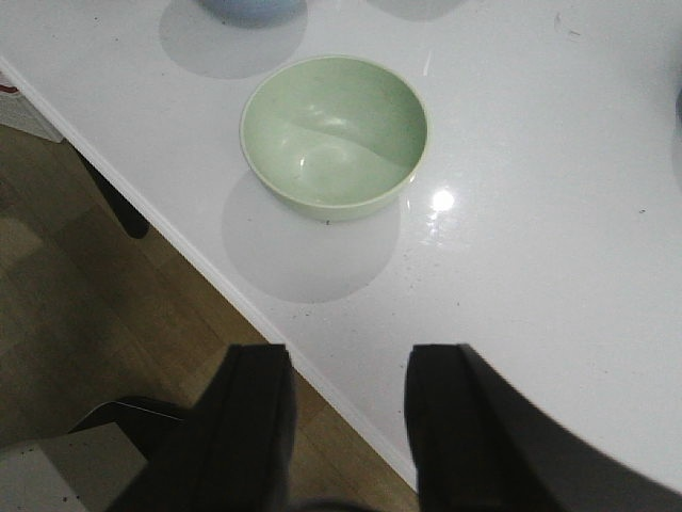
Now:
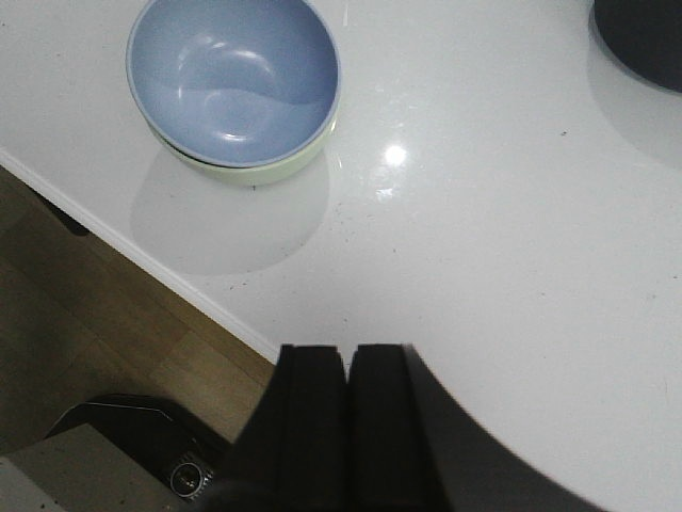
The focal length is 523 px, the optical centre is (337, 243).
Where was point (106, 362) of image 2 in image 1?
[139, 364]
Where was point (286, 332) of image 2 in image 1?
[341, 369]
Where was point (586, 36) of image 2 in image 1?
[673, 118]
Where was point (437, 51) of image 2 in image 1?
[520, 114]
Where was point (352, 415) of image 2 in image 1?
on the gripper
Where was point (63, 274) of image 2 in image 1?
[113, 273]
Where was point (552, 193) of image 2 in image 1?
[624, 270]
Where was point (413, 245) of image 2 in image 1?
[477, 302]
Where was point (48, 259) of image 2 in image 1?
[102, 256]
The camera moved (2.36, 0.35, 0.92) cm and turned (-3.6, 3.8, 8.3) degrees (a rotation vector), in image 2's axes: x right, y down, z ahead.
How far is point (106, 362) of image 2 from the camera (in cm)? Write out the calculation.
In image 1: (139, 364)
Lens distortion: small
Without the rotation = (139, 364) rotated by (3.6, -3.8, -8.3) degrees = (119, 363)
Parallax in x = 119 − 106 = 13 px
Pixels from centre = 119 − 337 = -218 px
Depth = (focal length × move right − pixels from centre × move ahead) / parallax = (523 × 2.36 − (-218) × 0.92) / 13 = (1234.28 − (-200.56)) / 13 = 1434.84 / 13 = 110.4 cm
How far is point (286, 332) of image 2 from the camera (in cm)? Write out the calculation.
In image 1: (341, 369)
Lens distortion: small
Without the rotation = (341, 369) rotated by (3.6, -3.8, -8.3) degrees = (322, 335)
Parallax in x = 322 − 286 = 36 px
Pixels from centre = 322 − 337 = -15 px
Depth = (focal length × move right − pixels from centre × move ahead) / parallax = (523 × 2.36 − (-15) × 0.92) / 36 = (1234.28 − (-13.8)) / 36 = 1248.08 / 36 = 34.7 cm
